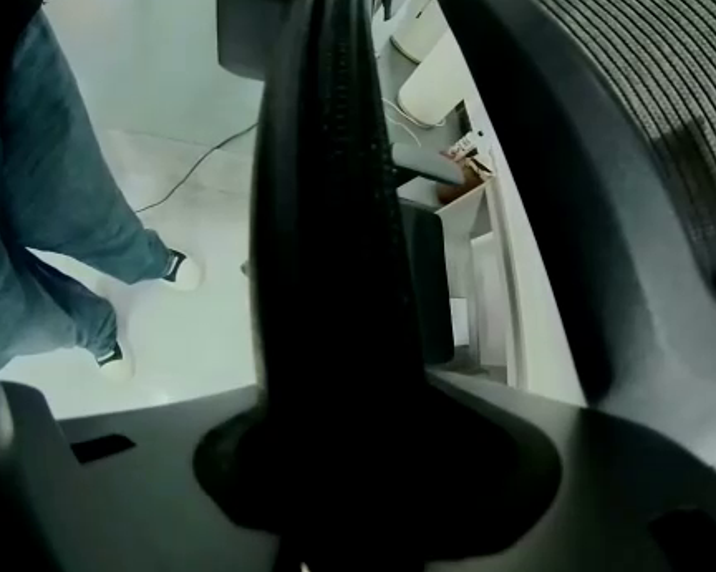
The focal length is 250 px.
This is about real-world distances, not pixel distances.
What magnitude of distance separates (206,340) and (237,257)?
0.352 metres

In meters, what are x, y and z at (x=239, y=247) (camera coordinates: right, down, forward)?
(-0.500, -0.150, 0.995)

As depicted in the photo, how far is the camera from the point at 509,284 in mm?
631

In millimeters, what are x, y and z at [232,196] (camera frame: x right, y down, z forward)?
(-558, -381, 999)

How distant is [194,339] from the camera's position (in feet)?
2.880

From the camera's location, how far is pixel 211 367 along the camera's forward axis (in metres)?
0.889

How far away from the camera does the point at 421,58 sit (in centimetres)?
109.4

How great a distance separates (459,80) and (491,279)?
98.1cm

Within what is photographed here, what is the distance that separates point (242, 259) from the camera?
99.5 cm

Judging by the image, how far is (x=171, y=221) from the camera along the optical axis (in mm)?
878

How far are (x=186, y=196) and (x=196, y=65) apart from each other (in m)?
0.540

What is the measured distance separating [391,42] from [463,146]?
2.756ft

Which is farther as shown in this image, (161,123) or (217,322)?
(217,322)

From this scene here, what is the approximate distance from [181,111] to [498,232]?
1.137m

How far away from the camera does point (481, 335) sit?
1.073 m

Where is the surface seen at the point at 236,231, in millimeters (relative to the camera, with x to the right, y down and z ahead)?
(-522, -222, 995)

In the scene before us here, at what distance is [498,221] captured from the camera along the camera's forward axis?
26.23 inches

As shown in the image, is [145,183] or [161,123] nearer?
[161,123]

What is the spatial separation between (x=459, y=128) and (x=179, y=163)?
1485 millimetres

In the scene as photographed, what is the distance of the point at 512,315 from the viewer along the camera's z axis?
617 millimetres

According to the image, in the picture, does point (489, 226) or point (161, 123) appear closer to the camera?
point (161, 123)
